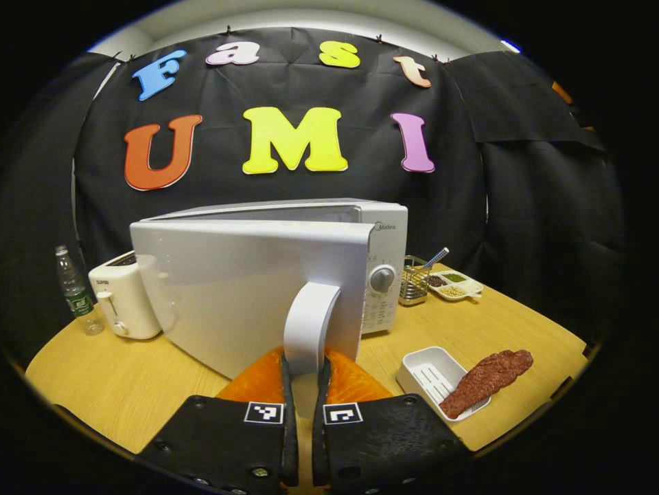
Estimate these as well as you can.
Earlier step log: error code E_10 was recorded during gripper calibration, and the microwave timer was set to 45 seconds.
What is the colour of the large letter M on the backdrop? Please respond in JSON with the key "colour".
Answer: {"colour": "yellow"}
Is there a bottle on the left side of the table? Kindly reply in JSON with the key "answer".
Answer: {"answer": "yes"}
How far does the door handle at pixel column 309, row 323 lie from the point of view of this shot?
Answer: 4.0 inches
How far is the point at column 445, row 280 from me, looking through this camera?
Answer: 20.8 inches
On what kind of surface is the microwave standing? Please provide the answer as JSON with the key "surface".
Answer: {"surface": "light wooden table"}
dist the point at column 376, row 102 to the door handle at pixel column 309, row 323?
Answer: 35.8 inches
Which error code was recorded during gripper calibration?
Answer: The error code recorded during gripper calibration was E_10.
